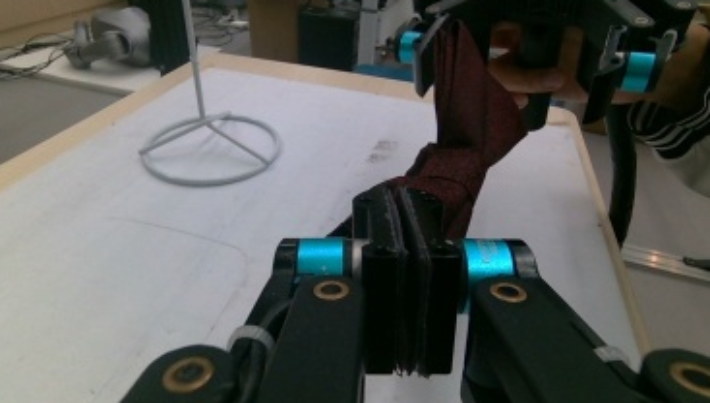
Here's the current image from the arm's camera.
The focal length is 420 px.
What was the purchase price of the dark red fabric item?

The photo does not show its price, so I cannot tell.

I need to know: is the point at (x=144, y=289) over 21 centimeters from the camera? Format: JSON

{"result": true}

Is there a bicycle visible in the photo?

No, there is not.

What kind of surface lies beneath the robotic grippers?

It is a white tabletop with a light wooden edge.

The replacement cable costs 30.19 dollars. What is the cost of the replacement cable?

30.19 dollars

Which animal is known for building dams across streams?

The beaver is known for building dams across streams.

